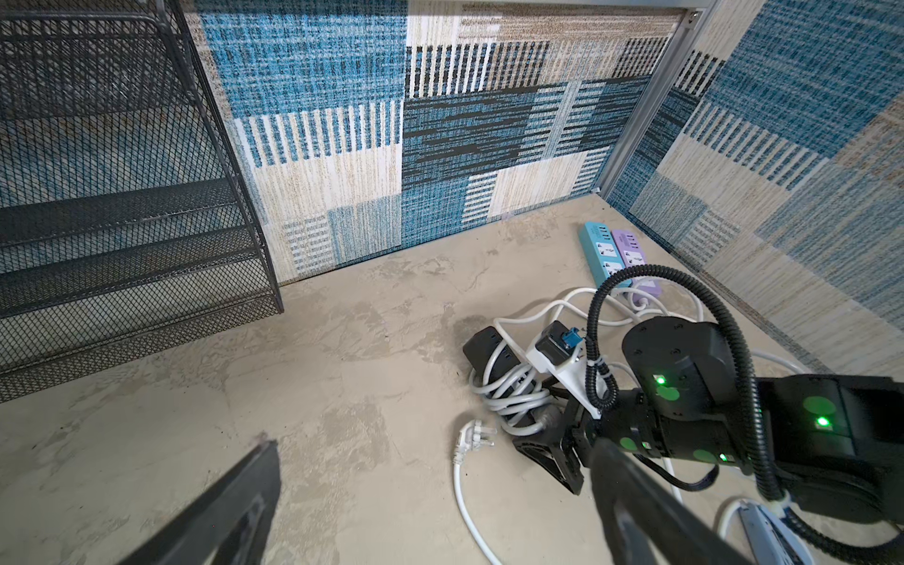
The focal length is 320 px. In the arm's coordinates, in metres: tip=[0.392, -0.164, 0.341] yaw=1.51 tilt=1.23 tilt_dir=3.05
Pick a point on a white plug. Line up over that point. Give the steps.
White plug: at (474, 433)
Spot straight below the gripper: (407, 554)
Gap right in the picture ≈ 0.077 m
Gap up in the picture ≈ 0.109 m
Picture right, in the arm's axes = (cos(yaw), sin(yaw)) = (cos(1.51), sin(1.51)) = (0.061, 0.998)
Picture up, in the arm's axes = (-sin(yaw), cos(yaw)) = (-0.998, 0.061)
Move = gap right × picture right + gap up × picture up = 0.077 × (0.061, 0.998) + 0.109 × (-0.998, 0.061) = (-0.104, 0.083) m
Goal = tip + move = (0.392, -0.164) + (-0.104, 0.083) = (0.288, -0.081) m
Length of the move = √((-0.104)² + 0.083²) = 0.133 m
Already lined up (within 0.02 m)? 0.133 ≥ 0.02, so no
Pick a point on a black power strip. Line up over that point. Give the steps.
Black power strip: at (481, 345)
Spot straight below the gripper: (407, 554)
Gap right in the picture ≈ 0.083 m
Gap up in the picture ≈ 0.195 m
Picture right, in the arm's axes = (cos(yaw), sin(yaw)) = (cos(1.51), sin(1.51)) = (0.061, 0.998)
Picture up, in the arm's axes = (-sin(yaw), cos(yaw)) = (-0.998, 0.061)
Move = gap right × picture right + gap up × picture up = 0.083 × (0.061, 0.998) + 0.195 × (-0.998, 0.061) = (-0.190, 0.095) m
Goal = tip + move = (0.392, -0.164) + (-0.190, 0.095) = (0.202, -0.069) m
Length of the move = √((-0.190)² + 0.095²) = 0.212 m
Already lined up (within 0.02 m)? 0.212 ≥ 0.02, so no
